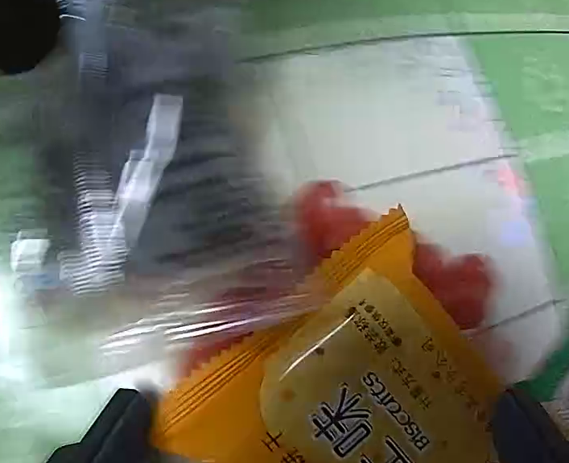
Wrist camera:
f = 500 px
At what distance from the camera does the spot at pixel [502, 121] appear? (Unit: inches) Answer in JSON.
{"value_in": 5.8}

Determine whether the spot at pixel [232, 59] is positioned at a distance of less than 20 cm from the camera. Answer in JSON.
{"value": true}

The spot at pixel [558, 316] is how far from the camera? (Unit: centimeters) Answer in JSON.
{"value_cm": 13.7}

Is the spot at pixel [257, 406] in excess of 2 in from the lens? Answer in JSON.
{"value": true}

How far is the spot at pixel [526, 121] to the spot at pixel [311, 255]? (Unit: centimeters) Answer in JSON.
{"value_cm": 8.9}

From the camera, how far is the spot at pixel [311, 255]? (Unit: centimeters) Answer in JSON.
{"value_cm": 12.9}

